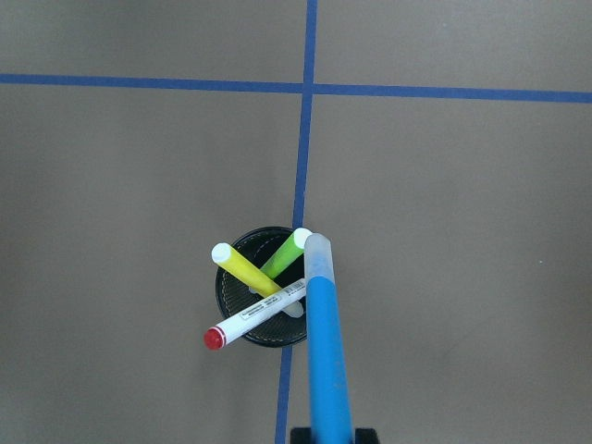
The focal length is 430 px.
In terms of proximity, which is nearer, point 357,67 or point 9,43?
point 357,67

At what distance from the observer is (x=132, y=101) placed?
0.446 meters

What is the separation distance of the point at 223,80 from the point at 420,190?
0.744ft

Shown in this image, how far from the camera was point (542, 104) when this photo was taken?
0.405 m

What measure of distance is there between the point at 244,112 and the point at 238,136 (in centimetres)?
2.5

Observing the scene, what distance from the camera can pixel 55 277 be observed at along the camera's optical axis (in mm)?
443

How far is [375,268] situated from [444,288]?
0.067 meters

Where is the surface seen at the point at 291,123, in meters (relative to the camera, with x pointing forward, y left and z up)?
(0.427, 0.004, 0.097)

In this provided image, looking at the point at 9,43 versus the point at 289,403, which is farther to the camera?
the point at 9,43

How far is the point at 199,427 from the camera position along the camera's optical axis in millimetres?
421

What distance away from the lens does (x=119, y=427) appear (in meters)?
0.430

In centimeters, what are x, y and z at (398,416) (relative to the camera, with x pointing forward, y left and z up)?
(40.3, -9.6, -18.5)

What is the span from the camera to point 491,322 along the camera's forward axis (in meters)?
0.401

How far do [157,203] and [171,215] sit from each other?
20mm

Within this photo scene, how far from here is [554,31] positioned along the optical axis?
0.409 meters

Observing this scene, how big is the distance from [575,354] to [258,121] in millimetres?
374

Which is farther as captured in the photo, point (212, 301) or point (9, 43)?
point (9, 43)

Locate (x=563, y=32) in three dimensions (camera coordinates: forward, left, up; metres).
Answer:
(0.408, -0.257, 0.181)

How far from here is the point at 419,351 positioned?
1.327 ft

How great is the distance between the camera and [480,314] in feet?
1.318

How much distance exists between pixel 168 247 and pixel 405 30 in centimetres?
32.1
